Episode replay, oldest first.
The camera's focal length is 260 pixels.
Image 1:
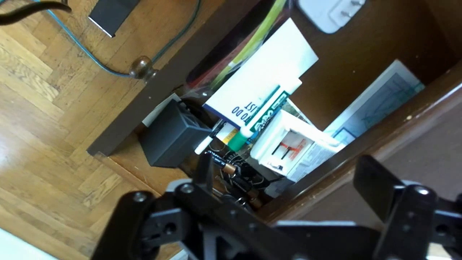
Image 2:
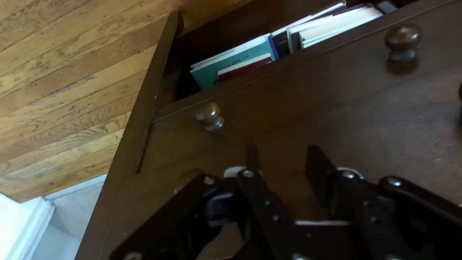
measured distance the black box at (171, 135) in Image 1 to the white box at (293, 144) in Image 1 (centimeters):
14.6
